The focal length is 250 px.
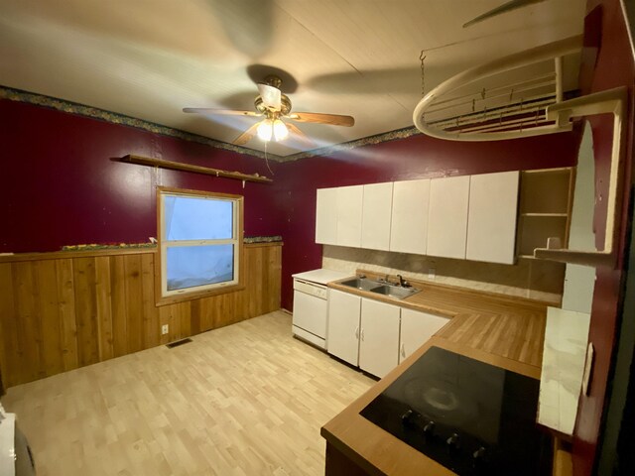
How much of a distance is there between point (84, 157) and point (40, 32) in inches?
48.3

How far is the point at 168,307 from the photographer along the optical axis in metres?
2.93

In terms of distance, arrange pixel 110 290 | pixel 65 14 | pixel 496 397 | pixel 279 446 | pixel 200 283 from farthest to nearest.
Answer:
pixel 200 283
pixel 110 290
pixel 279 446
pixel 65 14
pixel 496 397

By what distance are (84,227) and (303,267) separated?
2549 mm

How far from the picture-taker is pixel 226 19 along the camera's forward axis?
128 centimetres

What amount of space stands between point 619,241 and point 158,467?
2.27m

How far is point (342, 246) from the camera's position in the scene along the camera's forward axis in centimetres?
325

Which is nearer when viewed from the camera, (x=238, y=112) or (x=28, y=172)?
(x=238, y=112)

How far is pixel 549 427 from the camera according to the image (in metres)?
0.73

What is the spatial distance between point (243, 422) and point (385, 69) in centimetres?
269

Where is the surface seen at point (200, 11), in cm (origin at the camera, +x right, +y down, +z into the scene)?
(-58, -112, 123)

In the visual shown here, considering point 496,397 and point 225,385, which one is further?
point 225,385

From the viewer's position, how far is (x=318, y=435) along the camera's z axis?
1759mm

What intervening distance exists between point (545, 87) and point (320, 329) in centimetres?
285

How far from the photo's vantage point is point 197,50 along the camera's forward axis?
150 centimetres

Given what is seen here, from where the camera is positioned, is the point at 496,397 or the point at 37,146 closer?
the point at 496,397

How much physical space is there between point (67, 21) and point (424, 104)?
188cm

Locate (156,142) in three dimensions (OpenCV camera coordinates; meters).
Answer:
(-1.78, -1.06, 2.76)

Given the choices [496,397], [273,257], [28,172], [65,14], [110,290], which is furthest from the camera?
[273,257]

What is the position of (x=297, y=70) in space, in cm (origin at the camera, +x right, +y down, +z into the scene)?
(-14, -113, 169)

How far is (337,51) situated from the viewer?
58.7 inches

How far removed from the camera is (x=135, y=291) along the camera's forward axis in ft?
8.80

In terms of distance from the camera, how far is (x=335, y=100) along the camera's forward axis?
2088 mm
